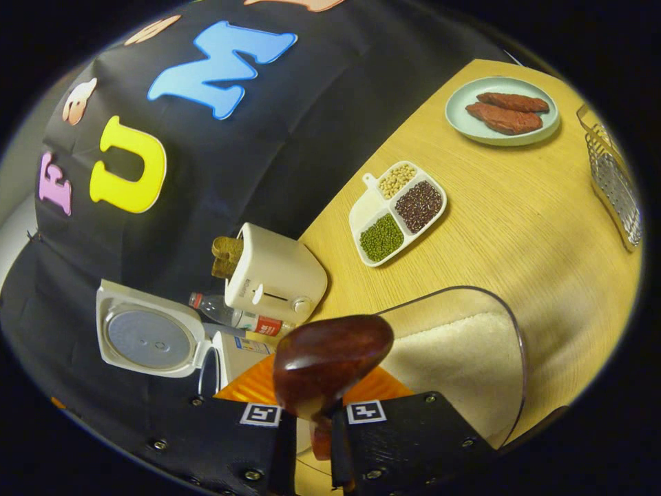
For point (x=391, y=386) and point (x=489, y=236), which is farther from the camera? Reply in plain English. Of point (x=391, y=386) and point (x=489, y=236), the one with the larger depth is point (x=489, y=236).
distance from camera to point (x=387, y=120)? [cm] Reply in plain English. The depth of point (x=387, y=120) is 44.8 cm.
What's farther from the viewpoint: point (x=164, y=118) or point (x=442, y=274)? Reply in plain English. For point (x=164, y=118) versus point (x=442, y=274), the deeper object is point (x=164, y=118).
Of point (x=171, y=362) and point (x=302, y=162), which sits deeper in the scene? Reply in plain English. Ranking point (x=171, y=362) and point (x=302, y=162) by depth, the farther comes out as point (x=302, y=162).
